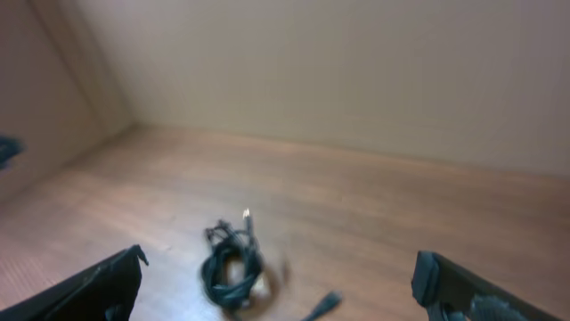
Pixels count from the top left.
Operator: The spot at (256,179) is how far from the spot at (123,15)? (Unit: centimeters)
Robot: The distance is about 59.2 centimeters.
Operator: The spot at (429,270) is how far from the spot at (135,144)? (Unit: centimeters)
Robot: The distance is about 95.4 centimeters.
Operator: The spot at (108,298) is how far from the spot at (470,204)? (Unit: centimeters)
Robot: The distance is about 53.1 centimeters.
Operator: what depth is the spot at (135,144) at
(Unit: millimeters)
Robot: Approximately 896 millimeters.
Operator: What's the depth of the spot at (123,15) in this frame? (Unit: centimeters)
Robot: Its depth is about 77.7 centimeters.
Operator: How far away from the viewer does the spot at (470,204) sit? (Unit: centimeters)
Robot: Maybe 47.0 centimeters.
